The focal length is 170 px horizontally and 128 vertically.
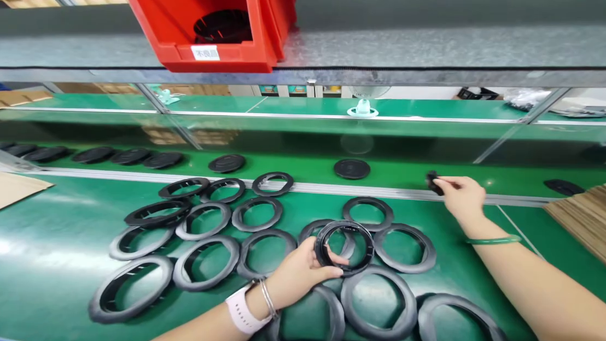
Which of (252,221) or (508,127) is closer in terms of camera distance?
(252,221)

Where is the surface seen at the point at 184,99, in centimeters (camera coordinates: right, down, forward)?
(-88.1, -70.4, 139.0)

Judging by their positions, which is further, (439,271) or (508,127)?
(508,127)

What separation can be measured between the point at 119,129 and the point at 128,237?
1.962 m

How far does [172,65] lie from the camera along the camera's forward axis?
0.863 ft

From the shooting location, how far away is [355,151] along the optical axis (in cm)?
107.2

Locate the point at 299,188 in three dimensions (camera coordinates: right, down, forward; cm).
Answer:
(-0.7, 7.0, 50.6)

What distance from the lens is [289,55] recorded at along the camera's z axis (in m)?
0.299

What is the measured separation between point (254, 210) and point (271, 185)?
104 mm

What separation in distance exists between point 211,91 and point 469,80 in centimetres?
202.5

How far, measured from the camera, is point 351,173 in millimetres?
516

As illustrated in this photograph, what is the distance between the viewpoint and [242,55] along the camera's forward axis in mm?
230

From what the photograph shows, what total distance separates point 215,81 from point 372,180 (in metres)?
0.508

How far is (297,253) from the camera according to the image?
0.938 ft

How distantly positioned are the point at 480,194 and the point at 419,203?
126 millimetres

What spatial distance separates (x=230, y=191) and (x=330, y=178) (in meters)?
0.310

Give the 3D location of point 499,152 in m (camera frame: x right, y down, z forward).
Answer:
(1.186, -0.146, 0.900)

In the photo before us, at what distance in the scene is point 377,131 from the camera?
0.939 metres

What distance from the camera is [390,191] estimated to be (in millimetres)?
455

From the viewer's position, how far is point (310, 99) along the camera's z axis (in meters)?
2.314
